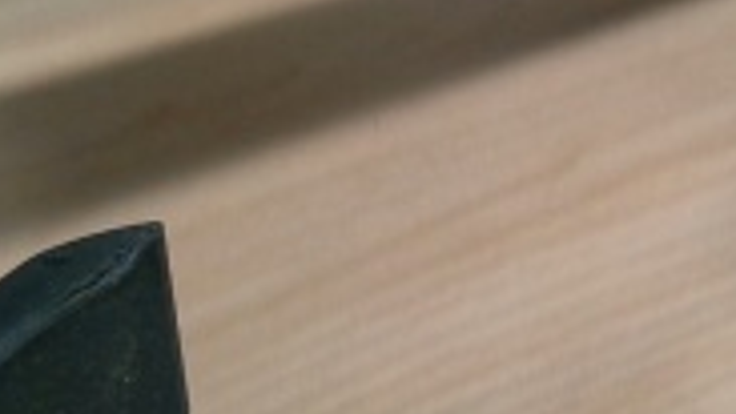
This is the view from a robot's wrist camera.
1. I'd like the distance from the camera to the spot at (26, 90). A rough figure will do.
0.29 metres.
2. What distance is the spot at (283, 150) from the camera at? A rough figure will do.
0.25 metres.
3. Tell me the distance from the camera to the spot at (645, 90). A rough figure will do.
0.25 metres.
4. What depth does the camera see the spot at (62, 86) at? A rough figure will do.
0.29 metres.
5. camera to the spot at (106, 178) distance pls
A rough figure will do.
0.25 metres.
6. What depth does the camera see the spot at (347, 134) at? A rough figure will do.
0.25 metres.
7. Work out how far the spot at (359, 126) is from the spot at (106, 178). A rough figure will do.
0.07 metres.
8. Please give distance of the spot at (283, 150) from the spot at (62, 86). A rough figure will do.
0.09 metres.
